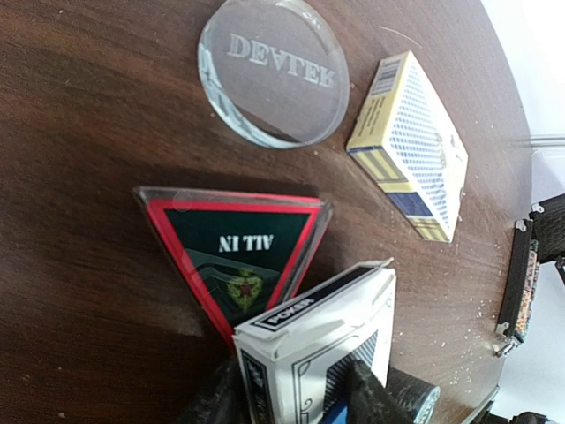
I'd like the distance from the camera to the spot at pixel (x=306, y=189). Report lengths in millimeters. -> 113 mm
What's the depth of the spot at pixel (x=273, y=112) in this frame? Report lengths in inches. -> 3.7 in
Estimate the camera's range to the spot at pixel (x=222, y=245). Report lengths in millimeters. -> 85 mm
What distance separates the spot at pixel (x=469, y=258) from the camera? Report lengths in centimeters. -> 24.4 cm
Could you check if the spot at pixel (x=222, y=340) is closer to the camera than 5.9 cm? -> nope
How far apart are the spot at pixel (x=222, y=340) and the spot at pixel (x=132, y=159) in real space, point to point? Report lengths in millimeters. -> 64 mm
